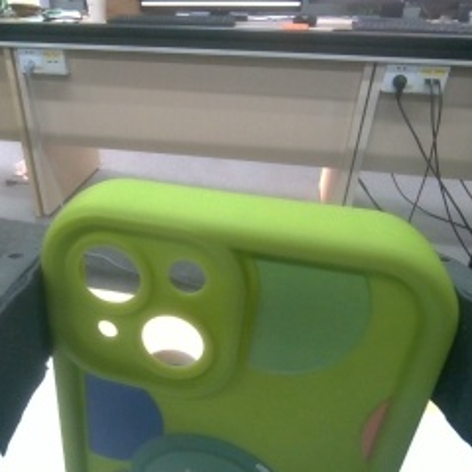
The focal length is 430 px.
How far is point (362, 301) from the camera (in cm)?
7.6
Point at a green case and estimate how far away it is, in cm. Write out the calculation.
Pixel: (258, 368)
Opposite edges: (52, 325), (455, 325)
Apparent span = 455 - 52 = 403 px
Real span ≈ 7.7 cm
Depth = focal length * real span / apparent span = 430 * 7.7 / 403 = 8.2 cm
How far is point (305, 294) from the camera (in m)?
0.078
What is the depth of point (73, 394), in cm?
9.5
